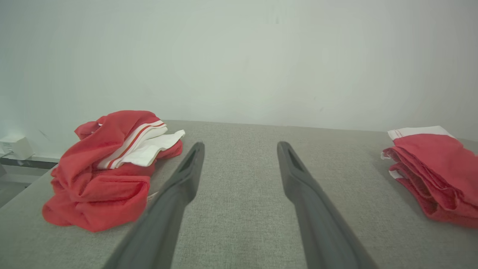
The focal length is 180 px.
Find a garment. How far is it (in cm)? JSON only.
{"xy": [97, 202], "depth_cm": 18.2}
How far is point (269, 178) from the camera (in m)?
0.270
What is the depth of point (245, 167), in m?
0.290
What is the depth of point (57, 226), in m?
0.197
